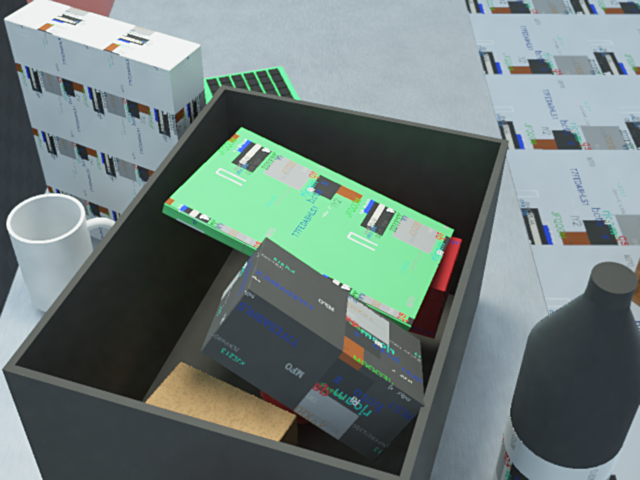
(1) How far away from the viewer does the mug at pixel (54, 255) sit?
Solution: Roughly 0.912 m
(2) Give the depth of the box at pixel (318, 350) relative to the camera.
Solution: Roughly 0.596 m
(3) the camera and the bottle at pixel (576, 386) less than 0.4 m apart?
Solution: No
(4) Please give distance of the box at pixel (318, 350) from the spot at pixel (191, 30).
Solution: Roughly 0.962 m
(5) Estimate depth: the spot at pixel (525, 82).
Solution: Roughly 2.734 m
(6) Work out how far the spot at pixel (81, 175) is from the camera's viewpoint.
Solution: Roughly 0.995 m
